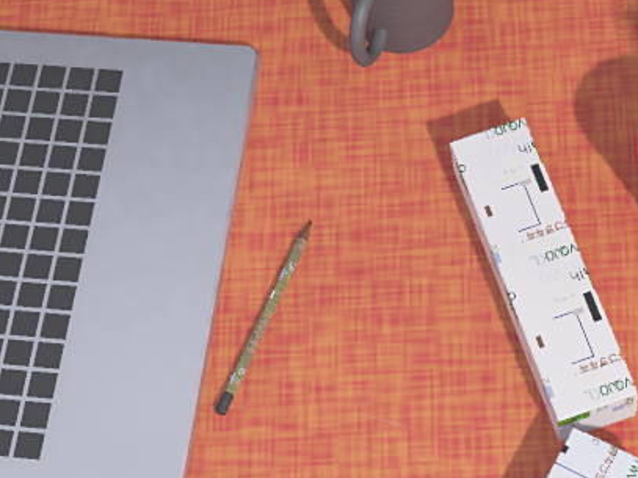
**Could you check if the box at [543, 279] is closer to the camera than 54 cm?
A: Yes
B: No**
B: No

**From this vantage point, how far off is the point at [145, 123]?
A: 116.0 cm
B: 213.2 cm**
A: 116.0 cm

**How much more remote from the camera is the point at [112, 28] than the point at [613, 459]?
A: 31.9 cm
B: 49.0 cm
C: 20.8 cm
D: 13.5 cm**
C: 20.8 cm

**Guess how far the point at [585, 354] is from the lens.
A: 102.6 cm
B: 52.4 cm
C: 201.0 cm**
A: 102.6 cm

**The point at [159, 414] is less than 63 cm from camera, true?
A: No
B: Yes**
A: No

